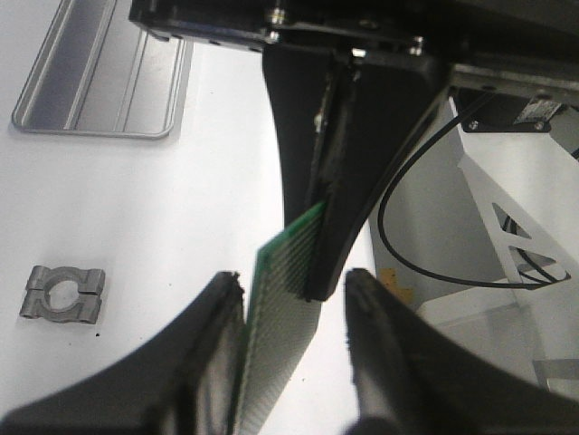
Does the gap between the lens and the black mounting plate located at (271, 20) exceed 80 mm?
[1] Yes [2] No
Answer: [1] Yes
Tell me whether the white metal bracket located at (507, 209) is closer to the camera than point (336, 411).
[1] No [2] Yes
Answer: [1] No
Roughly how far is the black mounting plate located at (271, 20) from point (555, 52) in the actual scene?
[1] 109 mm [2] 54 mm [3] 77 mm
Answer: [3] 77 mm
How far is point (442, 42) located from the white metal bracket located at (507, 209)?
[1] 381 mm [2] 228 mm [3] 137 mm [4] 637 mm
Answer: [1] 381 mm
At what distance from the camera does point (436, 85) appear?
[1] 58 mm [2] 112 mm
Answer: [2] 112 mm
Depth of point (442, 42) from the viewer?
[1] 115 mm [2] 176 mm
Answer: [1] 115 mm
